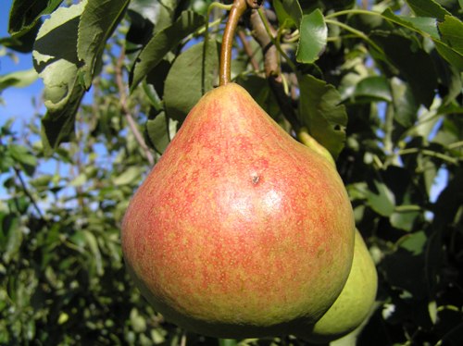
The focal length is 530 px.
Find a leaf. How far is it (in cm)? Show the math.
Position in the image: (322, 113)
Opposite edges: (306, 75), (338, 154)
Size in the image = √((338 − 306)² + (154 − 75)²) = 85 px
Actual size ≈ 3.8 cm
Depth = focal length × actual size ÷ size in the image = 530 × 3.8 ÷ 85 = 23.7 cm
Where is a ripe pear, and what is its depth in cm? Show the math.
Position in the image: (238, 226)
Opposite edges: (206, 94), (266, 335)
Size in the image = √((266 − 206)² + (335 − 94)²) = 248 px
Actual size ≈ 8.8 cm
Depth = focal length × actual size ÷ size in the image = 530 × 8.8 ÷ 248 = 18.8 cm
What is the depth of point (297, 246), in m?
0.182
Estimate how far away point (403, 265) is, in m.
0.291
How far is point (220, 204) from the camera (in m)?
0.183
